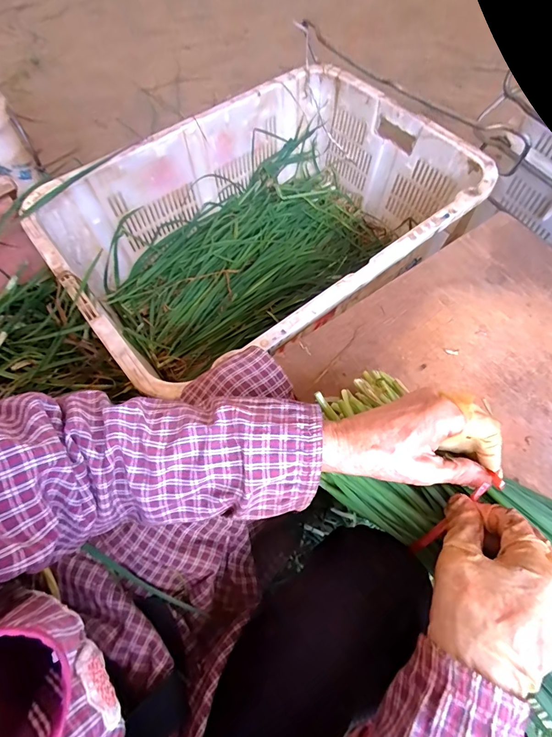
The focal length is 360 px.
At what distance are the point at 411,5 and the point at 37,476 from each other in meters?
2.137

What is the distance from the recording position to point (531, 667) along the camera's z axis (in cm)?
19.9

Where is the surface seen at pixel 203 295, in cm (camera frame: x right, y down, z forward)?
(-14.6, -14.6, 72.8)

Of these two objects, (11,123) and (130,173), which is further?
(11,123)

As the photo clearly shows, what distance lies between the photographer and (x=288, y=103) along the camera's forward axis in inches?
29.50

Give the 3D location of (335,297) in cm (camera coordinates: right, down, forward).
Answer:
(8.1, -9.7, 49.5)

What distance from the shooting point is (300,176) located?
89.0cm

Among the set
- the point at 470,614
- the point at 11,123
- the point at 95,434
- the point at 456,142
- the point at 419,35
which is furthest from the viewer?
the point at 419,35

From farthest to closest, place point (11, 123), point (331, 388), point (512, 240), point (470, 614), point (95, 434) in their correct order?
point (11, 123) > point (512, 240) > point (331, 388) > point (95, 434) > point (470, 614)

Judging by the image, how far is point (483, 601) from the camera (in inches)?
8.32

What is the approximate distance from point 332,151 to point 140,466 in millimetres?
839

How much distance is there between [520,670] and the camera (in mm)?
197

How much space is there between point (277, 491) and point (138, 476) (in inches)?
4.21

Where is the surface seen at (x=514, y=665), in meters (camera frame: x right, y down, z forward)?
(0.129, 0.161, 0.197)

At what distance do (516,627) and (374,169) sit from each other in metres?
0.824

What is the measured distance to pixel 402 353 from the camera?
436 mm

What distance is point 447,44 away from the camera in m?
1.369

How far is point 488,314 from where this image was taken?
1.508ft

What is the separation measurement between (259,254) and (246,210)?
0.128 meters

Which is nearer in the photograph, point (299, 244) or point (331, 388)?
point (331, 388)

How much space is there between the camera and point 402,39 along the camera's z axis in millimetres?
1358

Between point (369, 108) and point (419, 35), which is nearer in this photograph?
point (369, 108)

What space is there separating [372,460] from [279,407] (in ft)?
0.262
